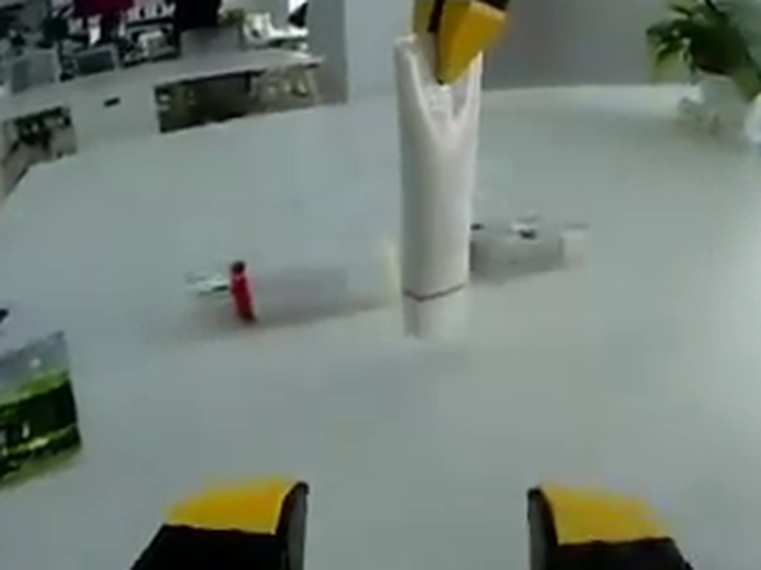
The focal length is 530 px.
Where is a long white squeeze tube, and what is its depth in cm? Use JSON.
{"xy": [438, 116], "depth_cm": 28.3}
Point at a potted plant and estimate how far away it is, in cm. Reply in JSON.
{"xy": [717, 48], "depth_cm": 89.7}
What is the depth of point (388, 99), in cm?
122.6
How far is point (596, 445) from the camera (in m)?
0.28
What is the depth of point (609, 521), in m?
0.09
